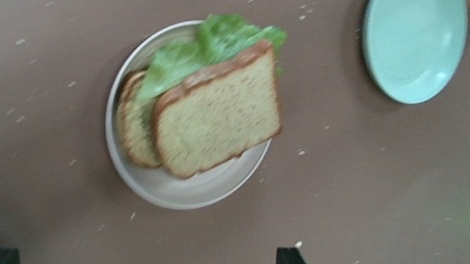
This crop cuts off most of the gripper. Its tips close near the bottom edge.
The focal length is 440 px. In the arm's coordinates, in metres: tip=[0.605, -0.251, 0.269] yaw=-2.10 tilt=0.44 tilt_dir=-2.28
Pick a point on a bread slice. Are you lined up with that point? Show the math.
Bread slice: pixel (224, 110)
Going straight down, the gripper lands at: (44, 117)
Error right in the image: about 0.169 m
Error up in the image: about -0.001 m
Image right, in the arm's axes = (cos(yaw), sin(yaw)) = (cos(-2.10), sin(-2.10)) = (-0.505, -0.863)
Image up, in the arm's axes = (-sin(yaw), cos(yaw)) = (0.863, -0.505)
Move = error right * image right + error up * image up = 0.169 * (-0.505, -0.863) + (-0.001) * (0.863, -0.505) = (-0.086, -0.145) m
Goal = tip + move = (0.605, -0.251) + (-0.086, -0.145) = (0.519, -0.396) m
Distance to move = sqrt((-0.086)^2 + (-0.145)^2) = 0.169 m
Lined up (within 0.02 m)? 0.169 >= 0.02, so no
